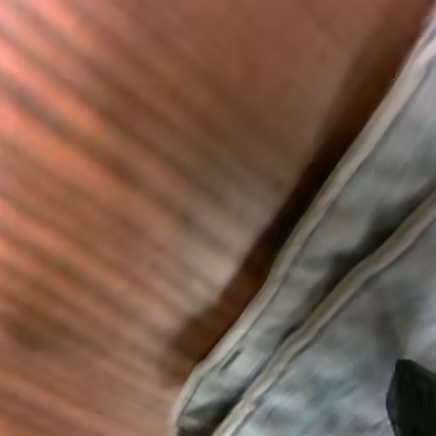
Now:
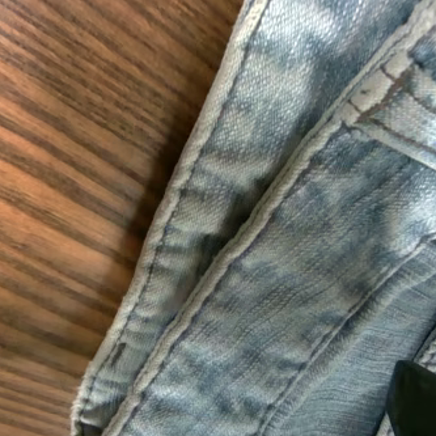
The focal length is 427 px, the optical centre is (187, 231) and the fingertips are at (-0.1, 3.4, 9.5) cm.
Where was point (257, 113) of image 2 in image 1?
[424, 132]
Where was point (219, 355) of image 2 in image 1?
[335, 369]
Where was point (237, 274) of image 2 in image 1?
[372, 289]
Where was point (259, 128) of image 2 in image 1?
[422, 147]
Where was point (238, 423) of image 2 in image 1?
out of view
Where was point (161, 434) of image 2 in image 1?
out of view
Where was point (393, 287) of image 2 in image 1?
out of view
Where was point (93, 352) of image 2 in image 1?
[203, 354]
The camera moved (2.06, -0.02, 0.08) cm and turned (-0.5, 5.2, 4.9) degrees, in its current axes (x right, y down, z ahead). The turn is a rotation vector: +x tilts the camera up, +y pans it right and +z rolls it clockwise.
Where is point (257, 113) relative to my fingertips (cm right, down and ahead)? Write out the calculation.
Same point in image 1: (424, 132)
Lens distortion: small
With the camera's turn undone = (424, 132) rotated by (0.5, -5.2, -4.9) degrees = (367, 115)
Shift in x = 367 - 257 = 110 px
Pixels from centre = 367 - 187 = 180 px
Depth = (focal length * move right - pixels from centre * move ahead) / shift = (427 * 2.06 - 180 * 0.08) / 110 = (879.62 - 14.4) / 110 = 865.22 / 110 = 7.9 cm
Right of the camera = (x - centre x) * depth / focal length = (257 - 187) * 7.9 / 427 = 1.3 cm
Down from the camera = (y - centre y) * depth / focal length = (113 - 231) * 7.9 / 427 = -2.2 cm
From the fingertips = (right, down, depth) - fingertips = (1.3, -2.2, 7.9) - (-0.1, 3.4, 9.5) = (1.4, -5.6, -1.6) cm
Between the fingers? no
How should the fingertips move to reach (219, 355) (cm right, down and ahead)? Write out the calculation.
Same point in image 1: (335, 369)
Lens distortion: small
With the camera's turn undone = (335, 369) rotated by (0.5, -5.2, -4.9) degrees = (303, 350)
Shift in x = 303 - 219 = 84 px
Pixels from centre = 303 - 187 = 116 px
Depth = (focal length * move right - pixels from centre * move ahead) / shift = (427 * 2.06 - 116 * 0.08) / 84 = (879.62 - 9.28) / 84 = 870.34 / 84 = 10.4 cm
Right of the camera = (x - centre x) * depth / focal length = (219 - 187) * 10.4 / 427 = 0.8 cm
Down from the camera = (y - centre y) * depth / focal length = (355 - 231) * 10.4 / 427 = 3.0 cm
From the fingertips = (right, down, depth) - fingertips = (0.8, 3.0, 10.4) - (-0.1, 3.4, 9.5) = (0.9, -0.4, 0.9) cm
Between the fingers? maybe
